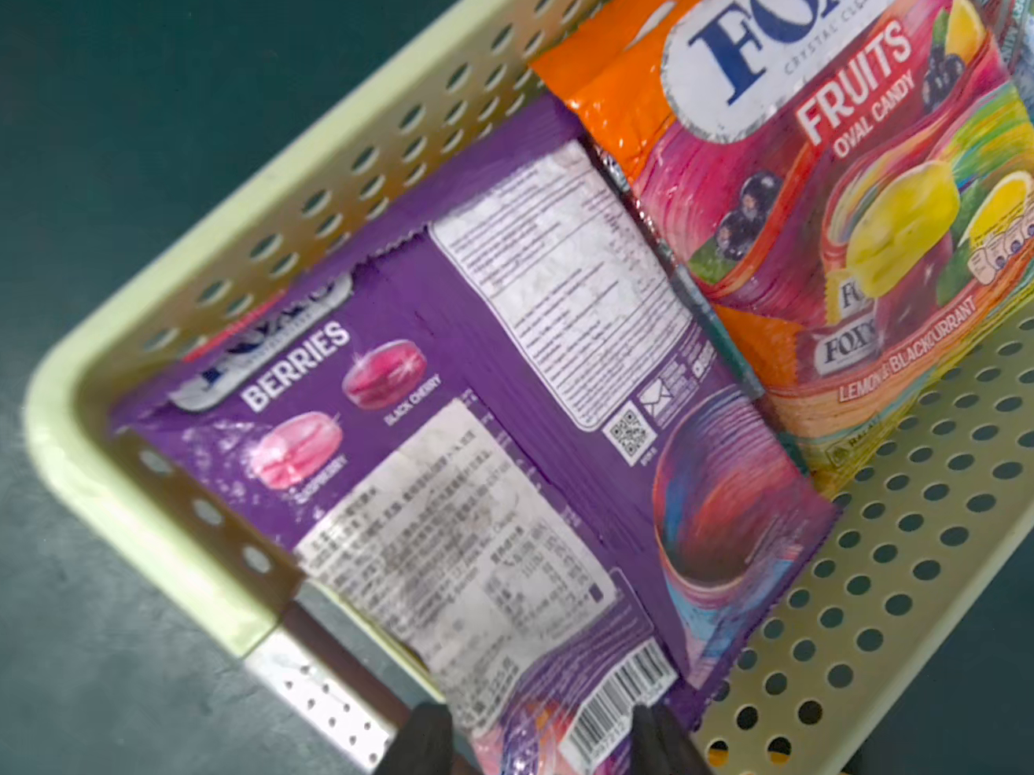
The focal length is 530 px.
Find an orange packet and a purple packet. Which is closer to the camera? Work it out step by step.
Orange packet: pixel (822, 178), depth ≈ 16.0 cm
Purple packet: pixel (496, 432), depth ≈ 13.8 cm
Comparison: 13.8 < 16.0
Closer: purple packet
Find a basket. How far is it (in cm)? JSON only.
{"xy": [53, 432], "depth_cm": 10.3}
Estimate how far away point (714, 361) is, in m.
0.157
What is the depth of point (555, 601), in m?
0.143
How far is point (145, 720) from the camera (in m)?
0.187
